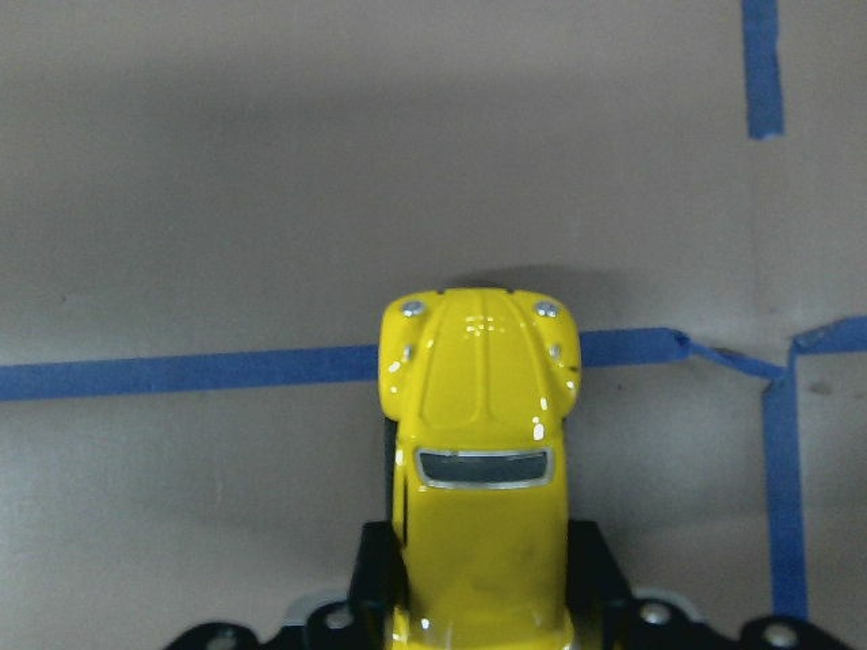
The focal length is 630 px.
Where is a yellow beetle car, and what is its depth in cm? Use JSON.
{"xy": [480, 364], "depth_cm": 14.2}
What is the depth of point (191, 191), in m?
0.179
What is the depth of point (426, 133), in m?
0.179
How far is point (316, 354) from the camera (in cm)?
18.0
